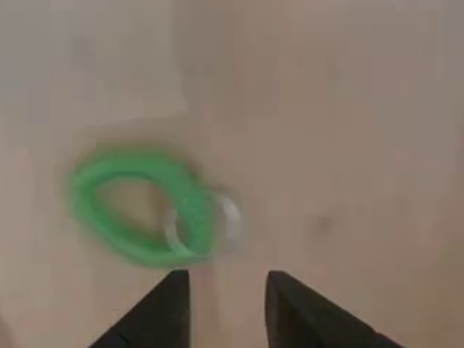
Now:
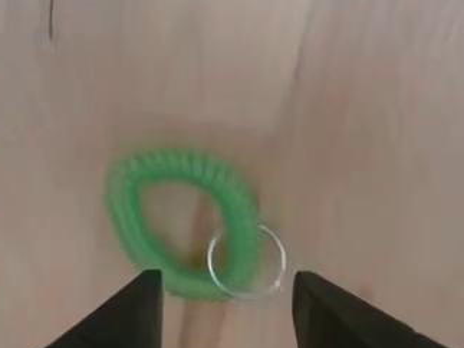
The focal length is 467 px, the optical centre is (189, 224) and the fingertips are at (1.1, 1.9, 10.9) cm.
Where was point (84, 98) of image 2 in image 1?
[23, 132]
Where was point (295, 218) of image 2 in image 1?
[233, 174]
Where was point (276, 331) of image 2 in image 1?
[255, 275]
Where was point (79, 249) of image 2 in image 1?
[72, 253]
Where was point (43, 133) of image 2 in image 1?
[5, 168]
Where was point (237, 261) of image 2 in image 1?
[195, 231]
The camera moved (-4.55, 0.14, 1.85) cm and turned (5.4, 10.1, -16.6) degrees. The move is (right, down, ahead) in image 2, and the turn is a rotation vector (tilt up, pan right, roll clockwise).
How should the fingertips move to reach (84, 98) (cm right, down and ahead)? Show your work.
Same point in image 1: (23, 132)
Lens distortion: small
Without the rotation = (23, 132) rotated by (-5.4, -10.1, 16.6) degrees = (-41, 113)
Shift in x = -41 − 84 = -125 px
Pixels from centre = -41 − 189 = -230 px
Depth = (focal length × move right − pixels from centre × move ahead) ÷ shift = (467 × (-4.55) − (-230) × 1.85) ÷ (-125) = (-2124.85 − (-425.5)) ÷ (-125) = -1699.35 ÷ (-125) = 13.6 cm
Right of the camera = (x − centre x) × depth ÷ focal length = (84 − 189) × 13.6 ÷ 467 = -3.1 cm
Down from the camera = (y − centre y) × depth ÷ focal length = (98 − 224) × 13.6 ÷ 467 = -3.7 cm
From the fingertips = (right, down, depth) − fingertips = (-3.1, -3.7, 13.6) − (1.1, 1.9, 10.9) = (-4.2, -5.6, 2.7) cm
Between the fingers? no
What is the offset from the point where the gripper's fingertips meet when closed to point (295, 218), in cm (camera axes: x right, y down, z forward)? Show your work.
Same point in image 1: (233, 174)
Lens distortion: small
Without the rotation = (233, 174) rotated by (-5.4, -10.1, 16.6) degrees = (158, 220)
Shift in x = 158 − 295 = -137 px
Pixels from centre = 158 − 189 = -31 px
Depth = (focal length × move right − pixels from centre × move ahead) ÷ shift = (467 × (-4.55) − (-31) × 1.85) ÷ (-137) = (-2124.85 − (-57.35)) ÷ (-137) = -2067.5 ÷ (-137) = 15.1 cm
Right of the camera = (x − centre x) × depth ÷ focal length = (295 − 189) × 15.1 ÷ 467 = 3.4 cm
Down from the camera = (y − centre y) × depth ÷ focal length = (218 − 224) × 15.1 ÷ 467 = -0.2 cm
From the fingertips = (right, down, depth) − fingertips = (3.4, -0.2, 15.1) − (1.1, 1.9, 10.9) = (2.3, -2.1, 4.2) cm
Between the fingers? no
